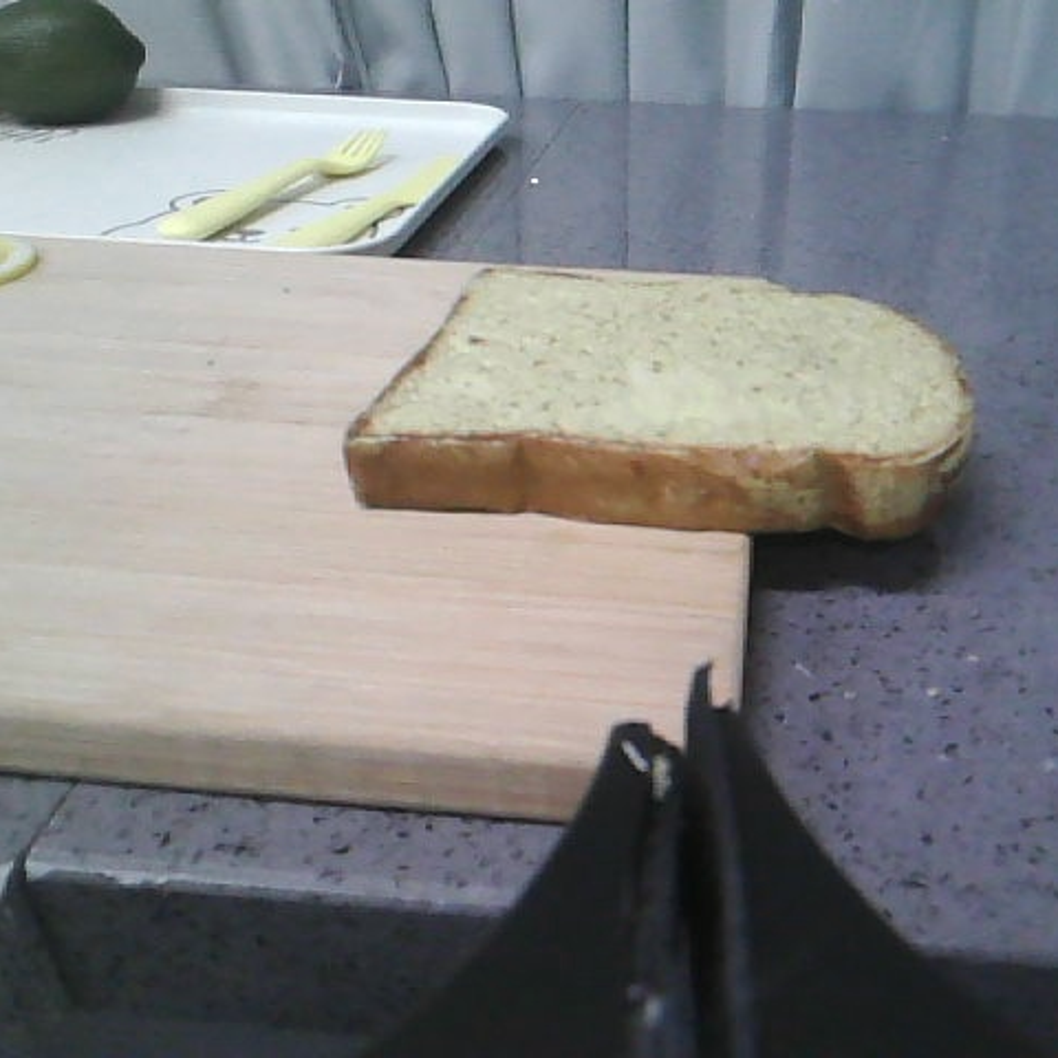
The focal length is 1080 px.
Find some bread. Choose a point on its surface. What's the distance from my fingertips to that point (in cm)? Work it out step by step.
Where the fingertips would meet: at (686, 801), depth ≈ 11.7 cm
Bread: at (697, 402), depth ≈ 26.4 cm
Forward = object depth - fingertip depth = 26.4 - 11.7 = 14.7 cm
Right of the fingertips ≈ 0.7 cm
Down from the fingertips ≈ -5.7 cm
Total distance = sqrt(forward^2 + right^2 + down^2) = sqrt(14.7^2 + 0.7^2 + (-5.7)^2) = 15.8 cm
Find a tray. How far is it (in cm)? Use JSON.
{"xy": [84, 181], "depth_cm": 51.7}
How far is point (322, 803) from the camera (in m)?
0.20
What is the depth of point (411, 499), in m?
0.25
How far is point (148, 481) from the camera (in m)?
0.26
